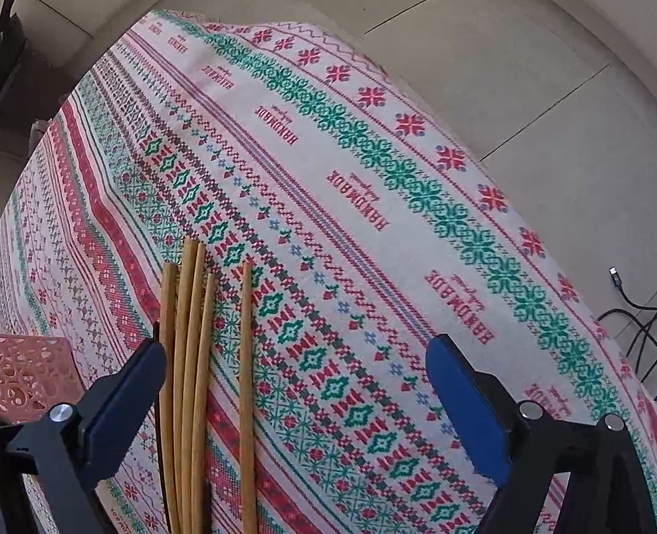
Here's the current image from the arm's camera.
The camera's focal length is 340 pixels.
Please tell me whether the spot at pixel column 587, row 226 or the spot at pixel column 318, row 385 is farther from the camera.
=> Farther: the spot at pixel column 587, row 226
Give an estimate of the distance between the spot at pixel column 288, row 423 and the spot at pixel column 587, row 226.
=> 41.8 centimeters or so.
Check whether the distance from the camera to the spot at pixel column 580, row 348 exceeds 20 centimeters. (yes/no)
=> no
Are the camera and the spot at pixel column 78, row 395 separated by more than 15 centimeters? (yes/no)
=> yes
